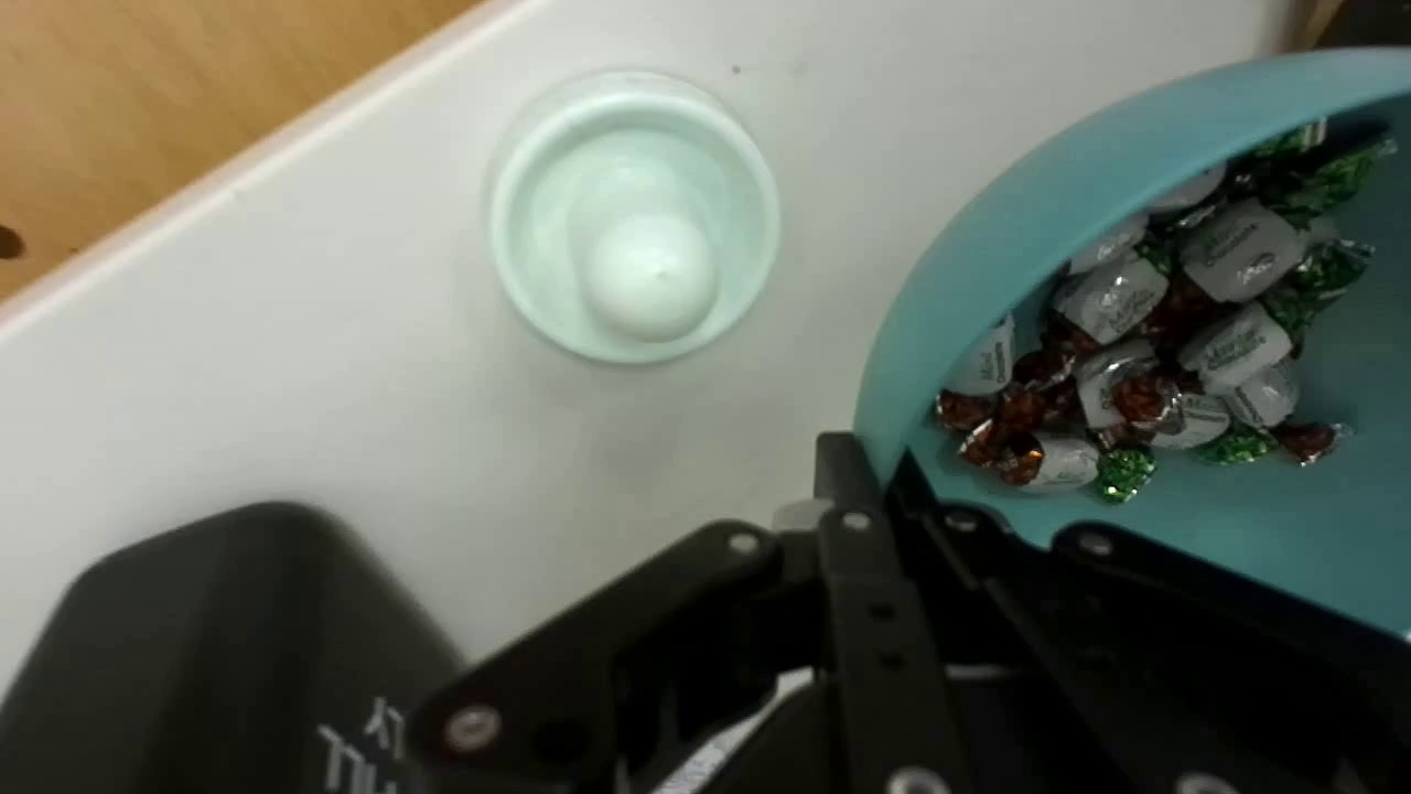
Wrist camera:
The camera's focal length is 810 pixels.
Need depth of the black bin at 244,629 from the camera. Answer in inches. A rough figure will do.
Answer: Somewhere near 11 in.
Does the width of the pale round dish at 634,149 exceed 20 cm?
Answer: no
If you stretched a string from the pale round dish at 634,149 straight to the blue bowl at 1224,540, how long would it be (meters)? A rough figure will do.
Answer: The distance is about 0.22 m.
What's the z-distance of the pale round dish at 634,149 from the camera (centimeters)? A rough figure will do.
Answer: Around 27 cm.
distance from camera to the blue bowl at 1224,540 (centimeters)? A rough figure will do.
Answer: Depth: 24 cm.
